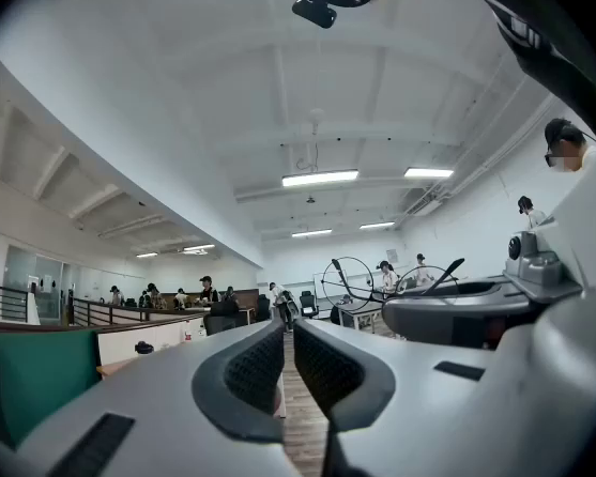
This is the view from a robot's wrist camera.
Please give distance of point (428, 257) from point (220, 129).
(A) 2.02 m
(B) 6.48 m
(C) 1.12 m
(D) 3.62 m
B
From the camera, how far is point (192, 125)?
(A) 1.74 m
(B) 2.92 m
A
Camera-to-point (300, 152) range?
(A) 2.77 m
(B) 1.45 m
A
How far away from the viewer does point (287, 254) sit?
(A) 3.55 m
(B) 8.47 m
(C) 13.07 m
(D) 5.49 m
D
